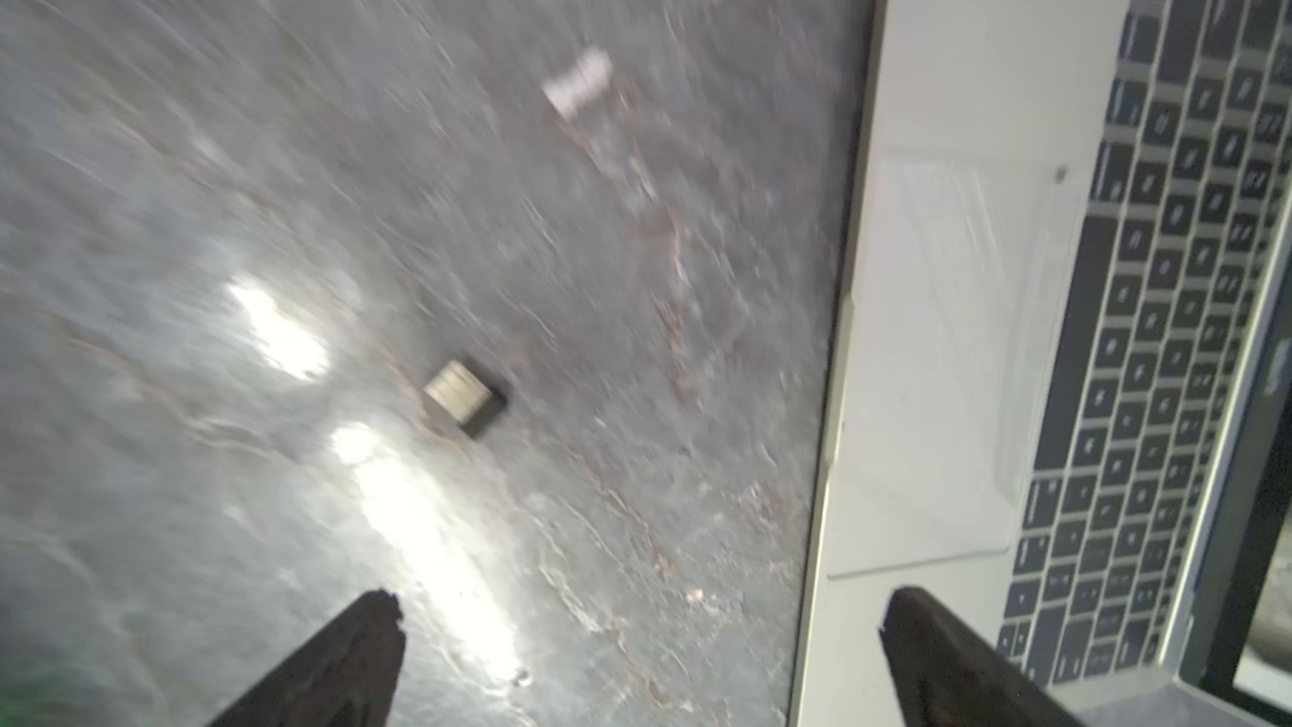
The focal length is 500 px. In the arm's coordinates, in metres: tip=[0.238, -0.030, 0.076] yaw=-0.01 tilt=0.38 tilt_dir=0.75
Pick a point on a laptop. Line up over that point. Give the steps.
Laptop: pixel (1091, 234)
Going straight down, the gripper lands at: (574, 463)
Error right in the picture ≈ 0.188 m
Error up in the picture ≈ 0.065 m
Picture right, in the arm's axes = (cos(yaw), sin(yaw)) = (cos(-0.01), sin(-0.01)) = (1.000, -0.010)
Picture up, in the arm's axes = (-sin(yaw), cos(yaw)) = (0.010, 1.000)
Move = error right × picture right + error up × picture up = 0.188 × (1.000, -0.010) + 0.065 × (0.010, 1.000) = (0.189, 0.063) m
Goal = tip + move = (0.238, -0.030) + (0.189, 0.063) = (0.427, 0.033) m
Distance to move = √(0.189² + 0.063²) = 0.199 m
Lined up before moving (within 0.02 m)? 0.199 ≥ 0.02, so no
